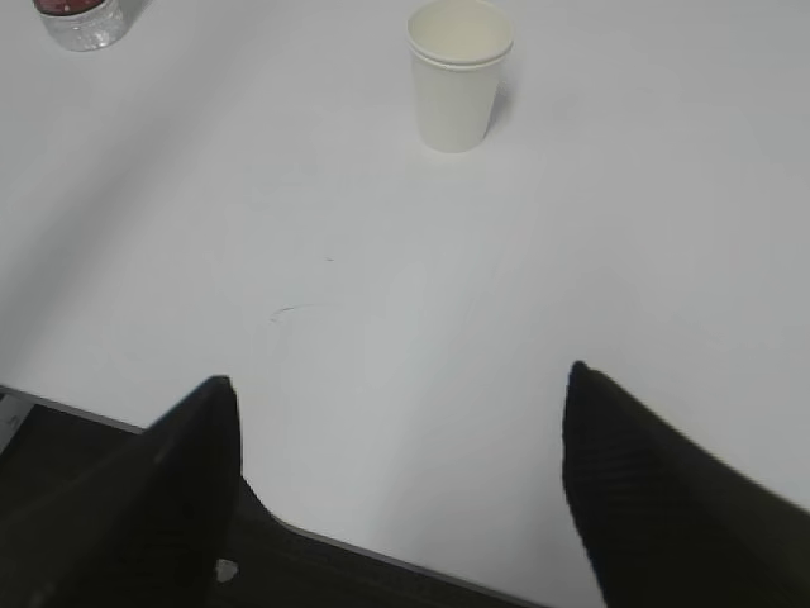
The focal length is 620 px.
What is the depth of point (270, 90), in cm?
51.5
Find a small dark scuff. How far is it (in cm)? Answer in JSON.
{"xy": [281, 312], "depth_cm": 39.6}
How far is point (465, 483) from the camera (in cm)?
33.6
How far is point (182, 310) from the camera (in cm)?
39.6
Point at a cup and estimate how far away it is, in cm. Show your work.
Pixel: (458, 74)
Edges: (413, 76), (500, 76)
Size in pixels = 500 - 413 = 87 px
Physical size ~ 6.2 cm
Distance from the camera = focal length * physical size / size in pixels = 620 * 6.2 / 87 = 44.2 cm
